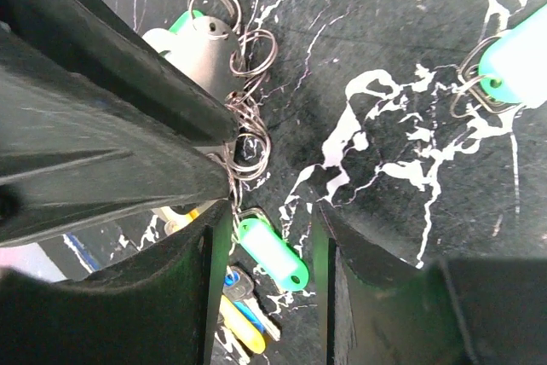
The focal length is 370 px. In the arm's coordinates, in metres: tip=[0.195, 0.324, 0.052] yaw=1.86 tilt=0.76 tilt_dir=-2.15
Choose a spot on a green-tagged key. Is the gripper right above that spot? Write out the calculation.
Green-tagged key: at (266, 247)
Where the gripper would land: (311, 180)
Error right in the image ≈ -0.025 m
Error up in the image ≈ -0.044 m
Image right, in the arm's axes = (cos(yaw), sin(yaw)) = (cos(1.86), sin(1.86)) = (-0.285, 0.958)
Image up, in the arm's axes = (-sin(yaw), cos(yaw)) = (-0.958, -0.285)
Move = error right * image right + error up * image up = -0.025 * (-0.285, 0.958) + (-0.044) * (-0.958, -0.285) = (0.049, -0.011) m
Goal = tip + move = (0.195, 0.324) + (0.049, -0.011) = (0.244, 0.313) m
Distance to move = sqrt(0.049^2 + (-0.011)^2) = 0.050 m
Lined up (within 0.02 m)? 0.050 >= 0.02, so no
